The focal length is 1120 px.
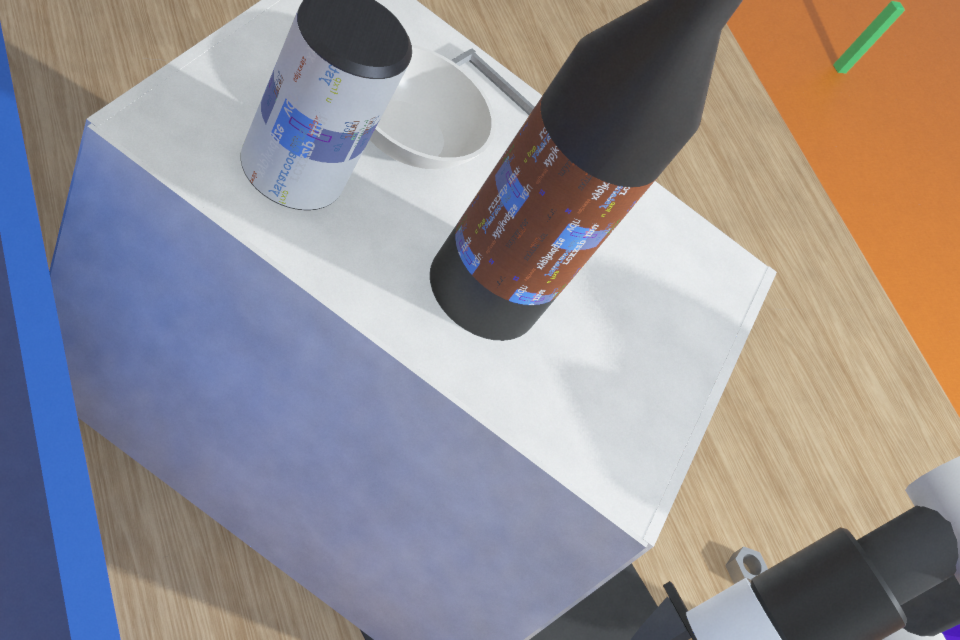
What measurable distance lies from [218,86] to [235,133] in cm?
3.9

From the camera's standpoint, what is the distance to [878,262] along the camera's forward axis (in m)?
3.05

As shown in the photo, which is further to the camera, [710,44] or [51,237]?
[51,237]

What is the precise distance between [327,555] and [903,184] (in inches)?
115.90

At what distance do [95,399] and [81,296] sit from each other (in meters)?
0.10

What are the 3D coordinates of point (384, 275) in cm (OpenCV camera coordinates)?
(-5.8, -2.7, 67.7)

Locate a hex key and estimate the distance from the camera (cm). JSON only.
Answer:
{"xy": [494, 78], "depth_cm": 82.5}

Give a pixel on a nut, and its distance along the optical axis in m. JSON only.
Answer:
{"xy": [746, 558], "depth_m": 1.052}

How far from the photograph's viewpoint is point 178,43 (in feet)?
3.67

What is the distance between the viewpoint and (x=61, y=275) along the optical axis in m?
0.75

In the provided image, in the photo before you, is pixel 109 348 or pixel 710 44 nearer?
pixel 710 44

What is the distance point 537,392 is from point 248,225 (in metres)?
0.20

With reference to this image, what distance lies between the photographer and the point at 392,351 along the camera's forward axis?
647 millimetres

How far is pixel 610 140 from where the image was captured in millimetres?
554

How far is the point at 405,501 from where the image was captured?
726 millimetres

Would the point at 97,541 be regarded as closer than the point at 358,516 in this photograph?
Yes

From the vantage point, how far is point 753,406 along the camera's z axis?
1.19m

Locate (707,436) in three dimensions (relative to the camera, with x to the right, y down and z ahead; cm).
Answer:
(23.1, 11.8, 113.2)

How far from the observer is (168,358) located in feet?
2.46
